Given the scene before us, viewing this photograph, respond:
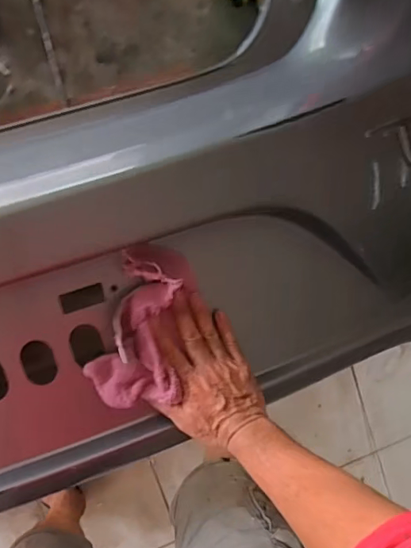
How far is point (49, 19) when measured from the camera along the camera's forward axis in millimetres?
621

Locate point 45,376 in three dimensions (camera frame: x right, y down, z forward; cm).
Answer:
(-18.0, 11.6, 54.0)

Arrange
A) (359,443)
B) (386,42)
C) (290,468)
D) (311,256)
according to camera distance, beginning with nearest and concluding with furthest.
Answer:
(290,468) < (386,42) < (311,256) < (359,443)

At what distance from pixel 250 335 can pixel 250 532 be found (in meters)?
0.421

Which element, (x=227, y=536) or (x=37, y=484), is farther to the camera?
(x=227, y=536)

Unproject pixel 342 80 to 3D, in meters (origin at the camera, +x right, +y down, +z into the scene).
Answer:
(0.158, -0.223, 0.699)

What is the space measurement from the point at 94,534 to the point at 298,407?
615 millimetres

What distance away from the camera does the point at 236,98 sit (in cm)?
70.7

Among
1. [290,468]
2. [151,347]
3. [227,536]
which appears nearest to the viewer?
[290,468]

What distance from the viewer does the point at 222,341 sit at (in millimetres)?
586

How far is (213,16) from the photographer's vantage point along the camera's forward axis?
2.242ft

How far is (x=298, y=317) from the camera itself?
94.5 centimetres

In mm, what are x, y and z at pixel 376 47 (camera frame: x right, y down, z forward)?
(191, -252, 686)

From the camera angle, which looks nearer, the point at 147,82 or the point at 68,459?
the point at 68,459

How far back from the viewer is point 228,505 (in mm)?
679

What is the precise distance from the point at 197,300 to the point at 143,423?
16.5 centimetres

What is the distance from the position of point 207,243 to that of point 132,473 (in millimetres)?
625

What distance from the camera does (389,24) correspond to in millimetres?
690

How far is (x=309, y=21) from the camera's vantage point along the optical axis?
27.23 inches

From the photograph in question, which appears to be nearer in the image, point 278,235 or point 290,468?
point 290,468

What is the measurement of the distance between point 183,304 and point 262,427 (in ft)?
0.528

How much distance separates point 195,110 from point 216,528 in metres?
0.549

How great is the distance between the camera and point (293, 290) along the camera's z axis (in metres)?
0.949
